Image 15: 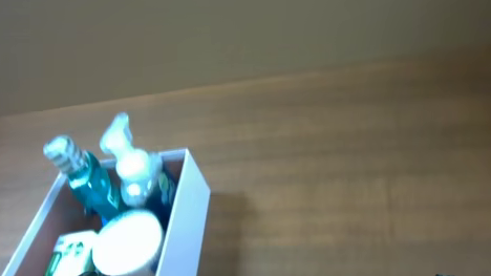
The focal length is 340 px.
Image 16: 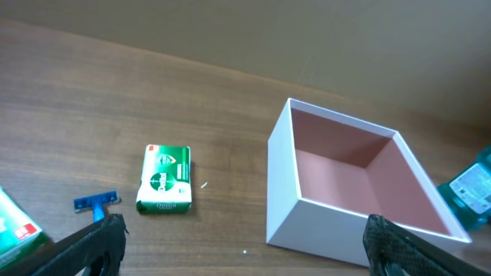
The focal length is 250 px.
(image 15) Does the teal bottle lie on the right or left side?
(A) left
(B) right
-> A
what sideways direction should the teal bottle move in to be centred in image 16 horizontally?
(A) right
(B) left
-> B
